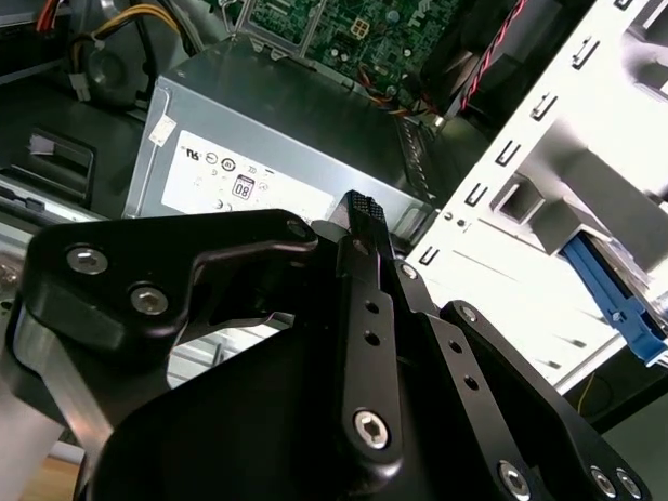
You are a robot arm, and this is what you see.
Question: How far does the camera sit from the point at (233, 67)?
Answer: 0.236 m

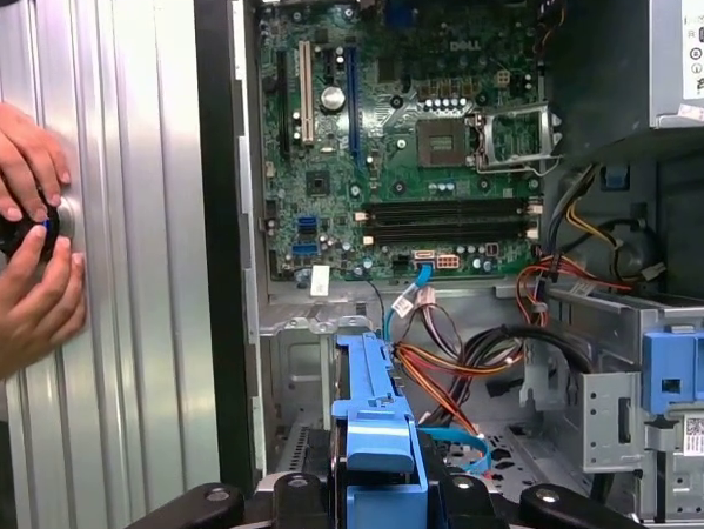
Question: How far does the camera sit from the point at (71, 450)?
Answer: 0.451 m

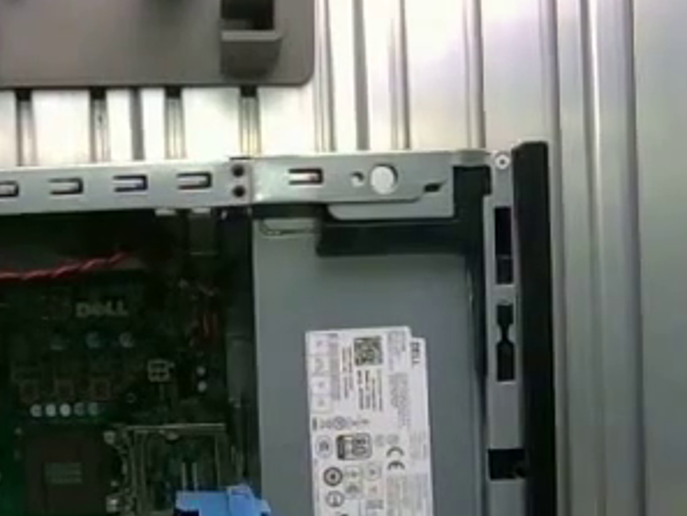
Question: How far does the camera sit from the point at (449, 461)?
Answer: 0.333 m

